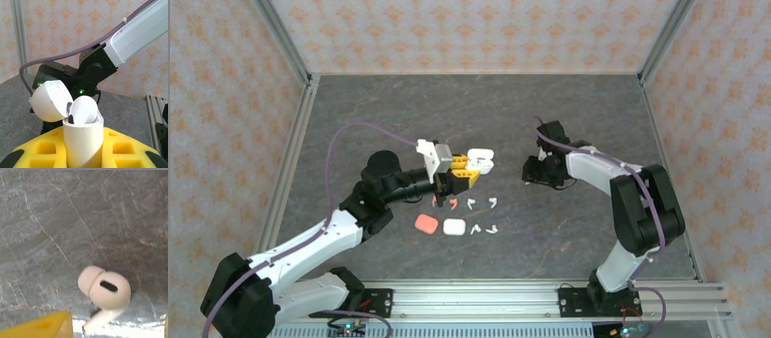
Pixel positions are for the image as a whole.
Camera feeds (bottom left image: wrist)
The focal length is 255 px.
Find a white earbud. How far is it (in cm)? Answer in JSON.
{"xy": [105, 294], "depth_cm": 9.7}
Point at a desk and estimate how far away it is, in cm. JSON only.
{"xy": [167, 171], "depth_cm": 9.7}
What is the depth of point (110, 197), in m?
0.104
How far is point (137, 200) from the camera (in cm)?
10.2
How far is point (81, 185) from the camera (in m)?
0.107
